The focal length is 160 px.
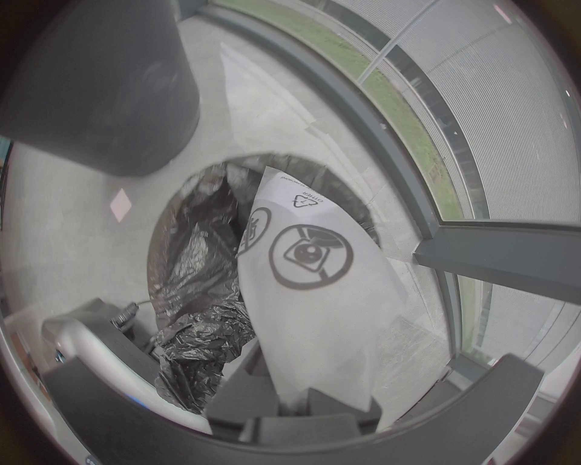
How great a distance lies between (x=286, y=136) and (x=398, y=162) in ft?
1.05

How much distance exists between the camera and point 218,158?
0.31 m

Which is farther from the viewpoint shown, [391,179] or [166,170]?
[391,179]

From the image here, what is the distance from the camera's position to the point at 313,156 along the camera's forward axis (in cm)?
35.8

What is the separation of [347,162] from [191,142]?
392mm

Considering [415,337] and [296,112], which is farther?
[415,337]

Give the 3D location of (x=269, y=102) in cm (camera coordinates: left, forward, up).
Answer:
(5.2, 32.9, 33.9)

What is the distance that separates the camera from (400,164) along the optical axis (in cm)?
36.7

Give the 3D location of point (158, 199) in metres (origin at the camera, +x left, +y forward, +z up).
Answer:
(0.288, 0.277, 0.076)

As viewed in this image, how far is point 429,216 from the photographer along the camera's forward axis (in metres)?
0.40

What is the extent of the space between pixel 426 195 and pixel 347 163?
29.5 cm

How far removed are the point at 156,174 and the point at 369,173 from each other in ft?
1.78

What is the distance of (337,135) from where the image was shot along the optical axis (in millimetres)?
370

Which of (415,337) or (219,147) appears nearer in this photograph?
(219,147)

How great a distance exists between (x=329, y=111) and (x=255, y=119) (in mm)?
208

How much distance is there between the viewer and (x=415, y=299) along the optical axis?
0.47 metres

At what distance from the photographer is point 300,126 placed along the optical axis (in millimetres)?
349

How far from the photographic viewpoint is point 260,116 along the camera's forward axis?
1.071ft

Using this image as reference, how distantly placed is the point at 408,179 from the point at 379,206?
0.419 feet

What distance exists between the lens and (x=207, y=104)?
294 mm

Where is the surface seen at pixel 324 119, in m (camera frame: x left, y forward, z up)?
(-0.096, 0.361, 0.308)
